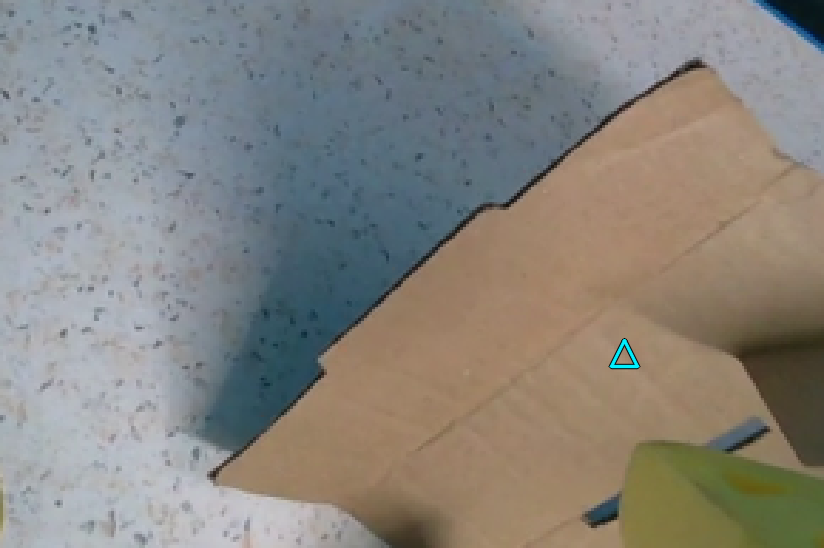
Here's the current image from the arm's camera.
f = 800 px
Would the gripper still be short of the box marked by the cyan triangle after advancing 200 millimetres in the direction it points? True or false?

false

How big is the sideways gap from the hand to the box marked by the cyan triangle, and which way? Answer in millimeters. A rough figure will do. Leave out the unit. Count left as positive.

-77

